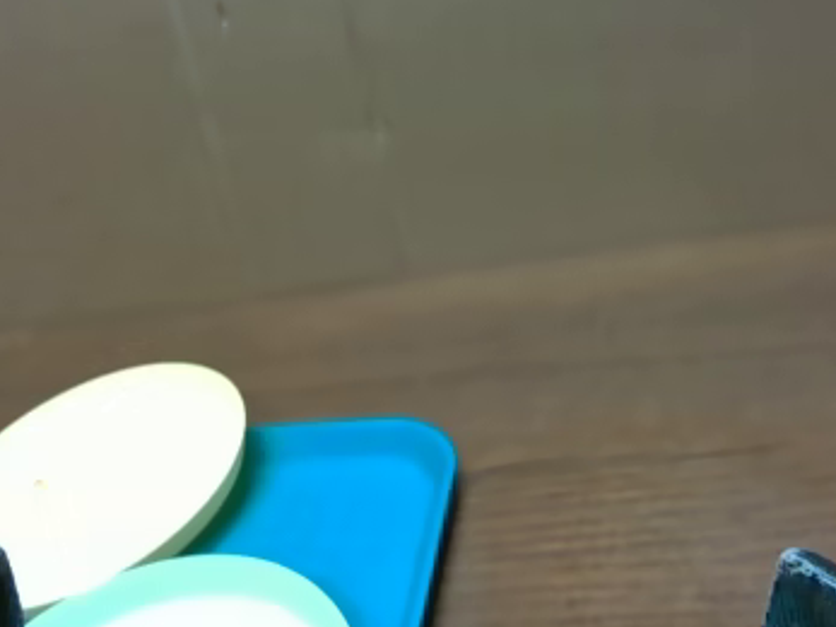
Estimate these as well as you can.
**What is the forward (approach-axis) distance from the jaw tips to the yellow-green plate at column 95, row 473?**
roughly 31.2 cm

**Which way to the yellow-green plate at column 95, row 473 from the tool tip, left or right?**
left

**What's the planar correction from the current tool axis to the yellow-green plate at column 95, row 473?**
17.9 cm left; 21.7 cm down

